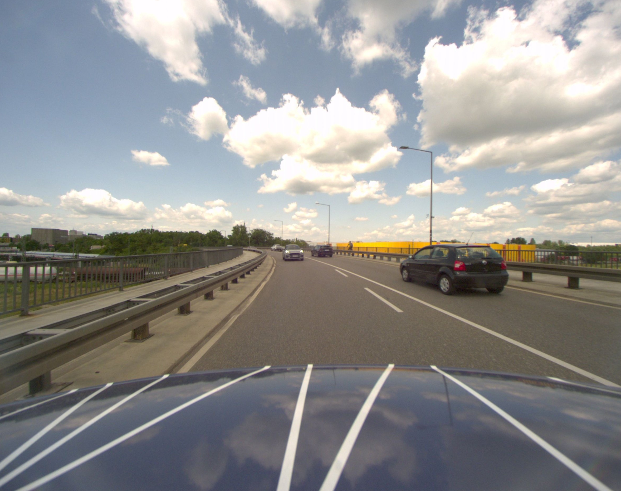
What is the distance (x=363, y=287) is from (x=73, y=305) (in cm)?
814

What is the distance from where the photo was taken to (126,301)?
635cm

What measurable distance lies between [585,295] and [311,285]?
803cm

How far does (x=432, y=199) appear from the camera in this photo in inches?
719

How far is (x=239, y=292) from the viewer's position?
800cm

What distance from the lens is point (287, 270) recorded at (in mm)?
15255

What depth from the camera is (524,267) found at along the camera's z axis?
17.5 ft

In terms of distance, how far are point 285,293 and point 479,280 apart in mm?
5560

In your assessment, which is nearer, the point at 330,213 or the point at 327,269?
the point at 327,269

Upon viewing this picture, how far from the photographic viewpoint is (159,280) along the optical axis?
8.71 metres

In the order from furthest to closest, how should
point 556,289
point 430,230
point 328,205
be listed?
point 328,205 > point 430,230 > point 556,289

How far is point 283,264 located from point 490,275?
51.4 feet

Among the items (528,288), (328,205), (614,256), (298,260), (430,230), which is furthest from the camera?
(328,205)

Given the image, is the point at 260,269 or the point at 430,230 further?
the point at 430,230

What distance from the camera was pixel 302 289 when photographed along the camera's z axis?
8.88 meters

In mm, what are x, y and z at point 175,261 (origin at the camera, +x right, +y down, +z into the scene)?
(-5589, 645, 9915)

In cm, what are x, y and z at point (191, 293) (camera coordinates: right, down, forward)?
(-232, 94, 468)

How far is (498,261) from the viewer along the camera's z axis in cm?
654

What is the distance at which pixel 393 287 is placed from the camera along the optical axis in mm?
8850

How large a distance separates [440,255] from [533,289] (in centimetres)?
242

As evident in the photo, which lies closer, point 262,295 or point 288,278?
point 262,295

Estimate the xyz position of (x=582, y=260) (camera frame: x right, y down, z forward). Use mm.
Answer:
(9915, 541, 8743)

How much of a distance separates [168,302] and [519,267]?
7549 mm
